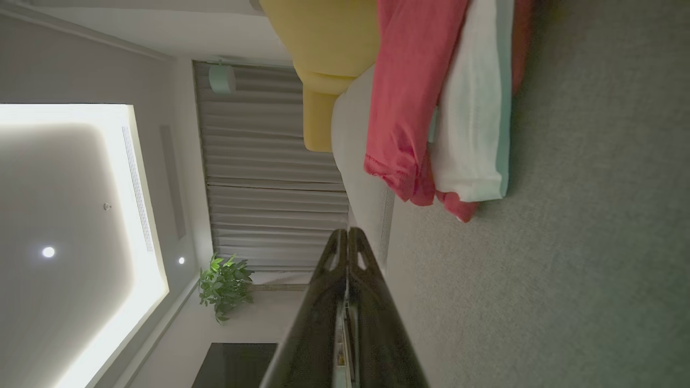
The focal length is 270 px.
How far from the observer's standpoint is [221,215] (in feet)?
12.871

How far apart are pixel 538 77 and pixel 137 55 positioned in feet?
11.944

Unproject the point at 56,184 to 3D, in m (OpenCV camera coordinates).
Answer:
(-2.014, -0.218, 1.758)

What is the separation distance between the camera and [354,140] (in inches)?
35.86

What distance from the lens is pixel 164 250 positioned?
3.332m

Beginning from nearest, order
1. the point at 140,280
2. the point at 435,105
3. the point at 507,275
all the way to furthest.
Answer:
the point at 507,275 → the point at 435,105 → the point at 140,280

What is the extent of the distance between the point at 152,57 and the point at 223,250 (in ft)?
8.661

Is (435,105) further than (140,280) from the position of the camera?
No

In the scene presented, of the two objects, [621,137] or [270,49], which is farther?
[270,49]

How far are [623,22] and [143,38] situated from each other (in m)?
3.058

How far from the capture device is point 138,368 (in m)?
2.522

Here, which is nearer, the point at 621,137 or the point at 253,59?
the point at 621,137

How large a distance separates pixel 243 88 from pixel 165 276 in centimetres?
251.9

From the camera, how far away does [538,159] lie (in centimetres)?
13.8

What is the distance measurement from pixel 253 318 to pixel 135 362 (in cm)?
122.9

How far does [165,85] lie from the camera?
10.087ft

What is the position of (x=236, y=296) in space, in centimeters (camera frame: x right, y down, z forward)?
(-139.8, 104.5, 338.8)

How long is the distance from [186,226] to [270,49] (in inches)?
108.52

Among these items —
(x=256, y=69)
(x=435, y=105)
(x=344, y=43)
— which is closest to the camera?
(x=435, y=105)

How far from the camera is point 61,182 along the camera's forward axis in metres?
1.833

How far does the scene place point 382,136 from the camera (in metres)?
0.225

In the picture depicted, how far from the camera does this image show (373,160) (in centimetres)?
26.3

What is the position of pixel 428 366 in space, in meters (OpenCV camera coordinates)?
(0.077, 0.141, 0.245)
